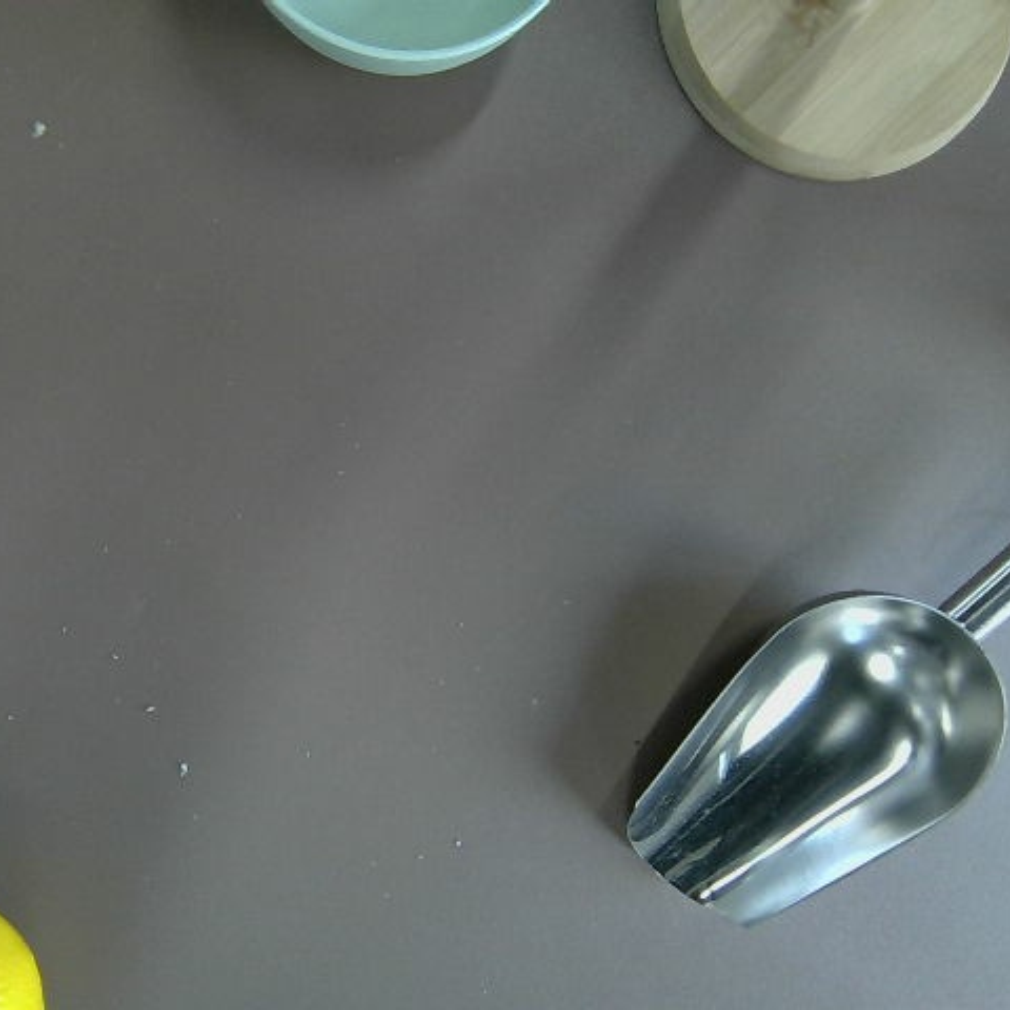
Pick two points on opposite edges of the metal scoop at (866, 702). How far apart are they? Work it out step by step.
Actual size ≈ 9.5 cm
Opposite edges: (786, 623), (962, 798)
Size in pixels = √((962 - 786)² + (798 - 623)²) = 248 px
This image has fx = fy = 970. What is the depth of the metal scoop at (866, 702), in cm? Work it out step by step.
Depth = focal length · actual size / size in pixels = 970 · 9.5 / 248 = 37.2 cm
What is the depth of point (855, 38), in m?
0.388
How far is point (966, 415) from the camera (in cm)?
40.2
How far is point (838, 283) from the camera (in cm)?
39.8
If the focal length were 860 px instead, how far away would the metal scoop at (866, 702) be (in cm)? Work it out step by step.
Depth = focal length · actual size / size in pixels = 860 · 9.5 / 248 = 32.9 cm
